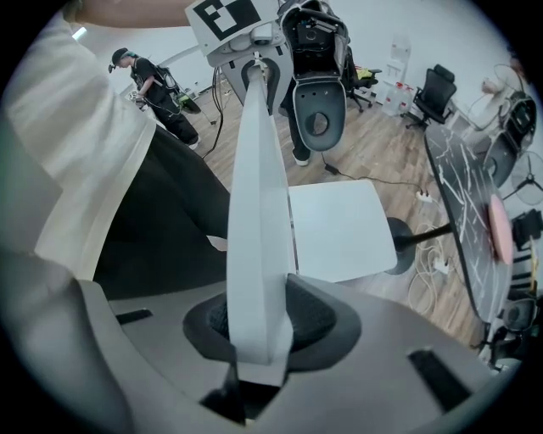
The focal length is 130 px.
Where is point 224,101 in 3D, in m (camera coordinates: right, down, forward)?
(-1.009, -2.337, 2.038)

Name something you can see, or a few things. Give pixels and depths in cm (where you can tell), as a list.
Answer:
- seat [339,226]: 44.1 cm
- backrest [257,221]

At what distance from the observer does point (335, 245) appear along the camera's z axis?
422mm

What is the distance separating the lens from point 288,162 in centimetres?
113.4

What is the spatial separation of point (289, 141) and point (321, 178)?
558 mm

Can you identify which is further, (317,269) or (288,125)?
(288,125)

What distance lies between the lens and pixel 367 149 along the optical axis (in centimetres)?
106.3

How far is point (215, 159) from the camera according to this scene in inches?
53.28

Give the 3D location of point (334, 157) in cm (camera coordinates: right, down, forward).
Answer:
(56.8, -54.1, 107.9)

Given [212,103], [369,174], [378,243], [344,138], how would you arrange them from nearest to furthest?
[378,243] < [369,174] < [344,138] < [212,103]

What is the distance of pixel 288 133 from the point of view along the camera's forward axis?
50.93 inches

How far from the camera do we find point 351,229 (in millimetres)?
432

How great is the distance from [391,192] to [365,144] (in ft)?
1.967

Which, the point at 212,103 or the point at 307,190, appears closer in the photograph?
the point at 307,190

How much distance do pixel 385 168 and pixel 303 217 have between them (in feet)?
3.818

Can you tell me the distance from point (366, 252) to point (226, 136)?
1.874 m

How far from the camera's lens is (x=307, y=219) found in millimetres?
463

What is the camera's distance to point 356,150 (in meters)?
1.074
